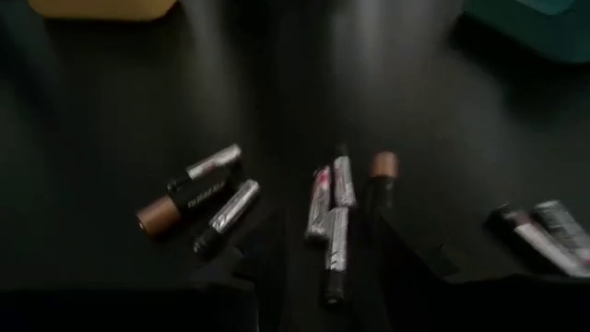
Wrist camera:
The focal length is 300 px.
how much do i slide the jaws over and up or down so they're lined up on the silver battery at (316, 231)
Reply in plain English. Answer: To point right at the silver battery at (316, 231), I need to shift 0.1 inches to the left and 0.8 inches down.
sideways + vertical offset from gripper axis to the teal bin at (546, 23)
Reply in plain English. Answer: To center the teal bin at (546, 23) on the tool axis, the gripper moves 7.2 inches to the right and 3.1 inches up.
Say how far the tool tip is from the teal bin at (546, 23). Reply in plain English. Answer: Distance from the fingertips to the teal bin at (546, 23): 10.2 inches.
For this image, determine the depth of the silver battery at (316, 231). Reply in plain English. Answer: In this image, the depth of the silver battery at (316, 231) is roughly 5.5 inches.
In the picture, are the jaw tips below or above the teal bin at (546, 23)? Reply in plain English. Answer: The jaw tips appear below the teal bin at (546, 23) in the picture.
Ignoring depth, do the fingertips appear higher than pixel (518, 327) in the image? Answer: Yes.
